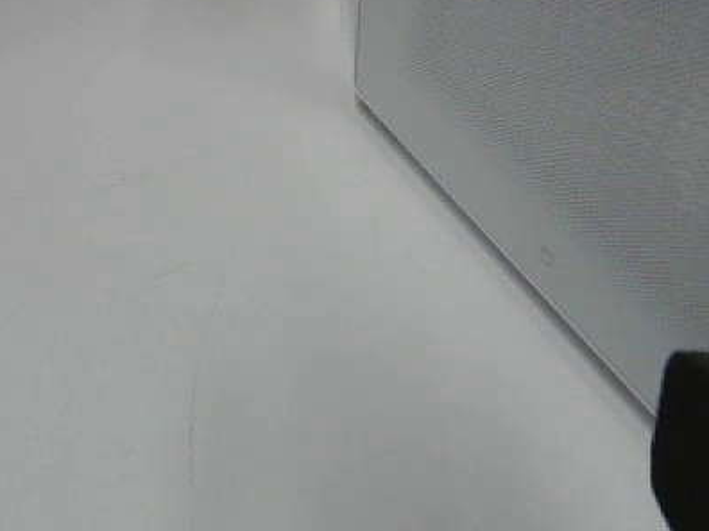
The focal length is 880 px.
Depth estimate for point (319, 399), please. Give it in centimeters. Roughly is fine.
approx. 41 centimeters
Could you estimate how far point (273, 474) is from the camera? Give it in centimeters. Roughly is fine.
approx. 39 centimeters
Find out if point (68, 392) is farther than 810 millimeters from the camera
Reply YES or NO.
NO
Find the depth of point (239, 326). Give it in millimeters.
approx. 439 millimeters
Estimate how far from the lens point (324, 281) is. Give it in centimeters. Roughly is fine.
approx. 46 centimeters
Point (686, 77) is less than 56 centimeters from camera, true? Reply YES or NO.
YES
